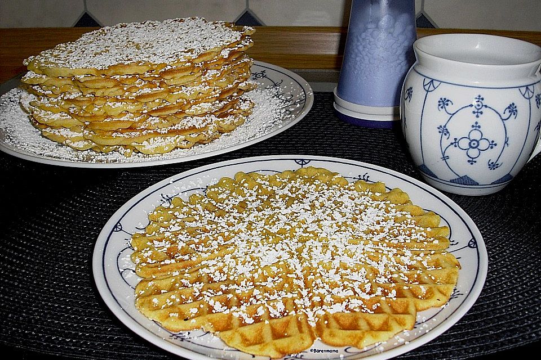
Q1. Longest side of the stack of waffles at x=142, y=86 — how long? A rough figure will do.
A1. Roughly 16cm

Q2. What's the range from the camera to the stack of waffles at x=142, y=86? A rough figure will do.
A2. Roughly 53cm

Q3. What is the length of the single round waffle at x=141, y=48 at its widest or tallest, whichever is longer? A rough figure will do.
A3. Roughly 17cm

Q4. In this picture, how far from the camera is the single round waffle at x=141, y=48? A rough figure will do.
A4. Roughly 58cm

